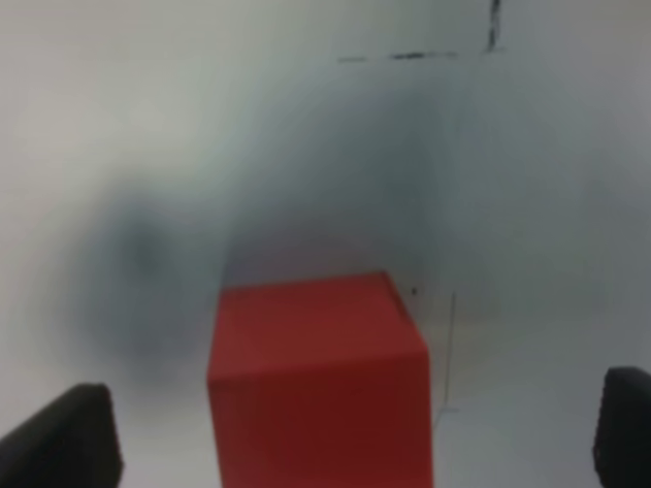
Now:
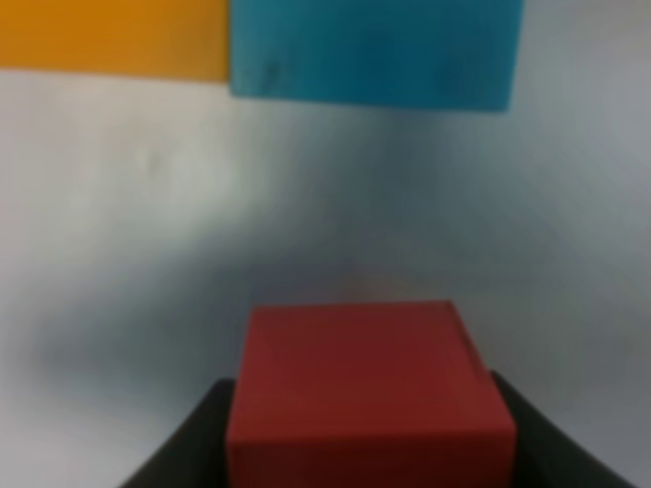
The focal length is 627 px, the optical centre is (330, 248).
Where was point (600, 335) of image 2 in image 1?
out of view
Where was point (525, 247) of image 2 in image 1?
out of view
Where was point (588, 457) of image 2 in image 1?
on the gripper
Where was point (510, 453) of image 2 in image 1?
moved
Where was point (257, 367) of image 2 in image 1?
moved
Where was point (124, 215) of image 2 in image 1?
out of view
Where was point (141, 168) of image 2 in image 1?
out of view
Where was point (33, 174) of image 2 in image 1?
out of view
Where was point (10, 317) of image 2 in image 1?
out of view
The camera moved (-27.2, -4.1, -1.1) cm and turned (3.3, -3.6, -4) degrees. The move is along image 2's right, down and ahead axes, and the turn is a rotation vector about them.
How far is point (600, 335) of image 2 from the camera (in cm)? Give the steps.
Same point in image 1: out of view, so can't triangulate
Depth ≈ 13.9 cm
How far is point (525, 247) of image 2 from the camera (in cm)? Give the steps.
Same point in image 1: out of view, so can't triangulate
Depth ≈ 13.4 cm
